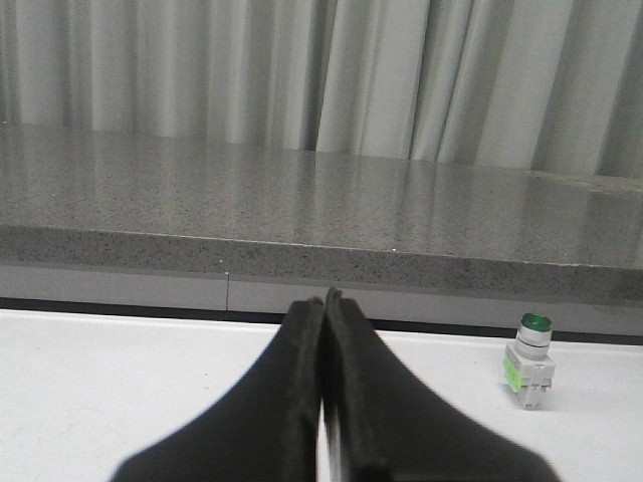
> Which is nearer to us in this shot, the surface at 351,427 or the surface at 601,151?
the surface at 351,427
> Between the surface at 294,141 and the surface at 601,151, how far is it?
approximately 0.726 metres
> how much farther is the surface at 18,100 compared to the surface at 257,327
approximately 0.555 metres
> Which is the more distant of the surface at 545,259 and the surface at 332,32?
the surface at 332,32
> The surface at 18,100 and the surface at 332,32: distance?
approximately 0.707 metres
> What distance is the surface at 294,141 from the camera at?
approximately 1.135 metres
